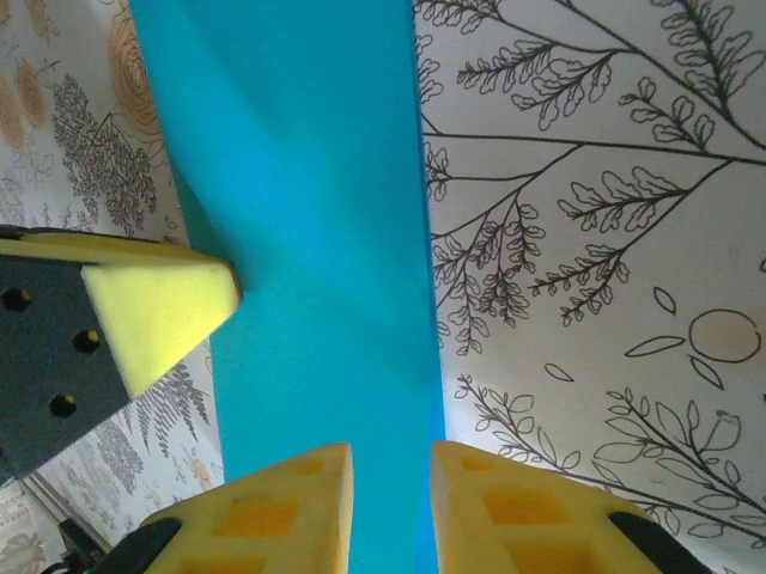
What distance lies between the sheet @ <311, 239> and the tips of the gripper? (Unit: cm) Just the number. 5.9
